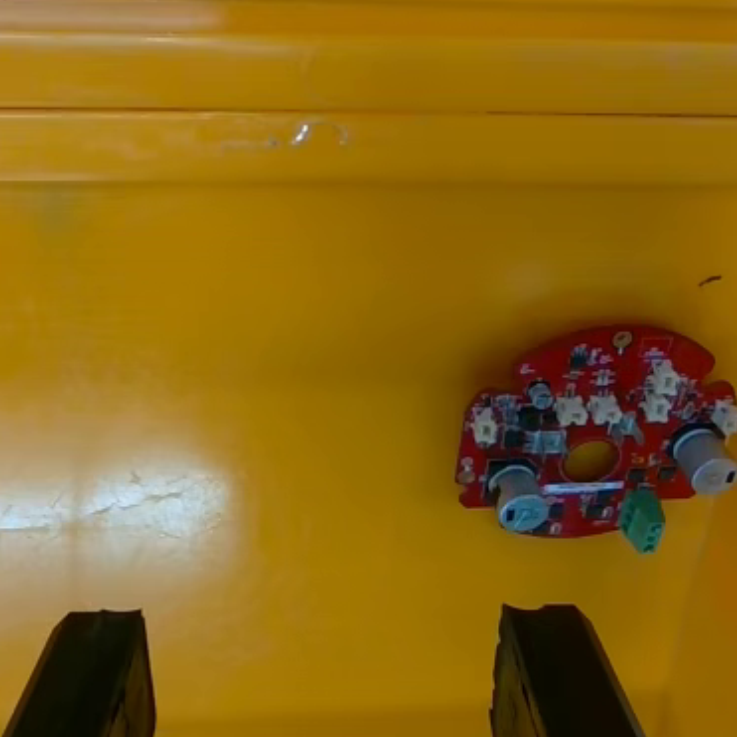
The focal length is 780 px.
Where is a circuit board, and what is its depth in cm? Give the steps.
Position in the image: (587, 424)
Edge pixels: (461, 486), (708, 382)
Apparent size = sqrt((708 - 461)^2 + (486 - 382)^2) = 268 px
Actual size ≈ 8.7 cm
Distance = focal length * actual size / apparent size = 780 * 8.7 / 268 = 25.3 cm
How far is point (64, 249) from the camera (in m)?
0.23
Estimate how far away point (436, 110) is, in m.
0.16
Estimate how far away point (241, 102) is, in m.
0.16
